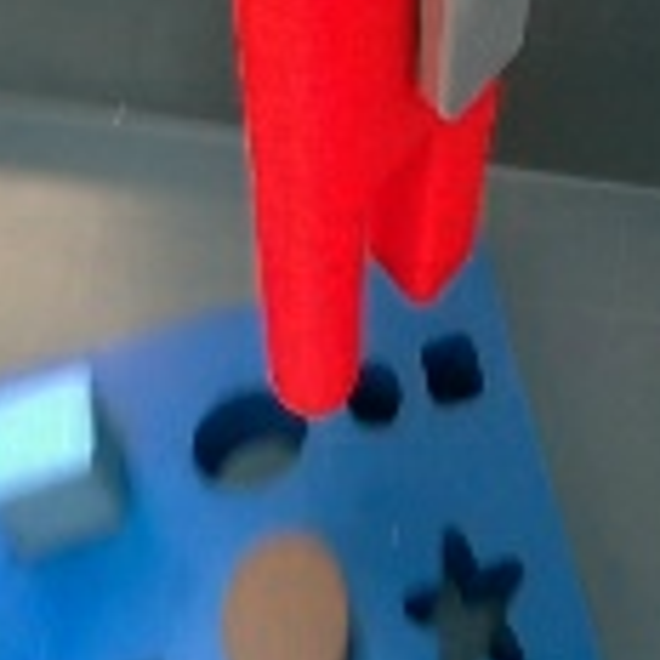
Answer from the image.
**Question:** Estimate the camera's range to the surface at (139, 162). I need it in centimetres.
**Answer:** 46 cm

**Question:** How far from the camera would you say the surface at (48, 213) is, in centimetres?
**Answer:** 45 cm

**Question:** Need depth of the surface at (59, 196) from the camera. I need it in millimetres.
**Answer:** 455 mm

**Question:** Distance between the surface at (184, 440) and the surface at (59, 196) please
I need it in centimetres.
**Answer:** 15 cm

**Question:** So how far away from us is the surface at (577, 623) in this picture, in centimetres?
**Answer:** 33 cm

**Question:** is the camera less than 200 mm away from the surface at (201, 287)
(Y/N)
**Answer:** N

